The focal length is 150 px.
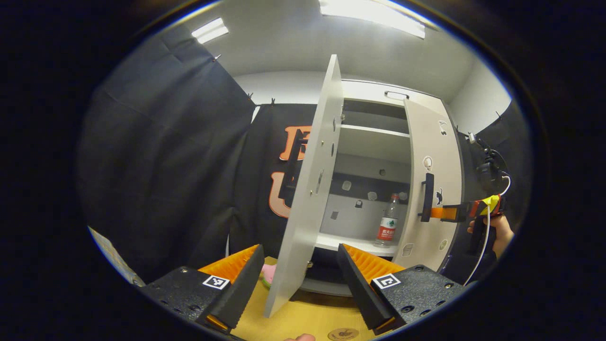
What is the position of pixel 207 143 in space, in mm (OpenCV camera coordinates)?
(-506, -176, 675)

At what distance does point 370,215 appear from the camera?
630mm

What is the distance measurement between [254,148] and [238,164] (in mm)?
169

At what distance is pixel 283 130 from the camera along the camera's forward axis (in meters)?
1.028

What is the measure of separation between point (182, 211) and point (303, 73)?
2230 mm

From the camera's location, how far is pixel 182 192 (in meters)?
0.546

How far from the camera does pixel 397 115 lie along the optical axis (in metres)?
0.532

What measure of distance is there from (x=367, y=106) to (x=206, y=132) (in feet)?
2.613

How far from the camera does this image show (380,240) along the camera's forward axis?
42.4 cm

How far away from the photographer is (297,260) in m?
0.224

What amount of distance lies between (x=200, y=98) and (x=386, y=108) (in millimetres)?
878

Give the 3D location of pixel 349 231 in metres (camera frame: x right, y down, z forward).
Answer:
(0.220, 0.315, 0.636)

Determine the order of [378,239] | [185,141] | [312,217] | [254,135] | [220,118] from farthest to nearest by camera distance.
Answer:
[254,135] → [220,118] → [185,141] → [378,239] → [312,217]

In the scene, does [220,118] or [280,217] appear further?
[280,217]

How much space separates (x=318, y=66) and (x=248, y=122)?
1621 millimetres

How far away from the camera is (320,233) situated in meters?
0.632

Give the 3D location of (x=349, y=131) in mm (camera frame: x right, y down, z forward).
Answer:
(174, -173, 522)

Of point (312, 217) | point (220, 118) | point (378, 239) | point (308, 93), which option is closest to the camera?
point (312, 217)

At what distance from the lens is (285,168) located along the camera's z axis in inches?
37.81

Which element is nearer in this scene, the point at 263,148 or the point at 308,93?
the point at 263,148

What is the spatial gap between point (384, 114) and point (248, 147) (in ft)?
2.873

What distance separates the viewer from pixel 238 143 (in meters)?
0.946

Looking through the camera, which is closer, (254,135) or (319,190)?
(319,190)
